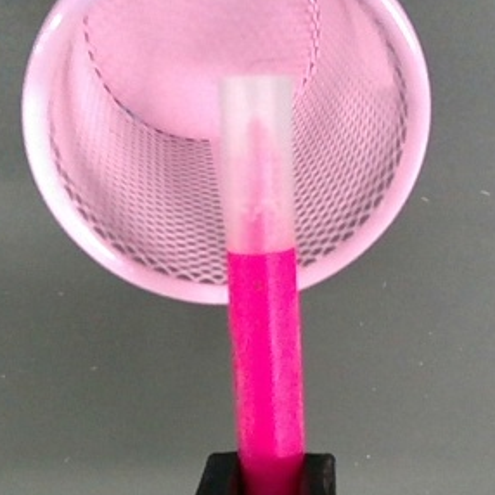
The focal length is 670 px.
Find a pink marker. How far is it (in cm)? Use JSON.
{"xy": [253, 147], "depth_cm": 13.3}
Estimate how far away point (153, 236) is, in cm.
17.7
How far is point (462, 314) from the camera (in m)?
0.324
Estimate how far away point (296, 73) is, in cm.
23.3
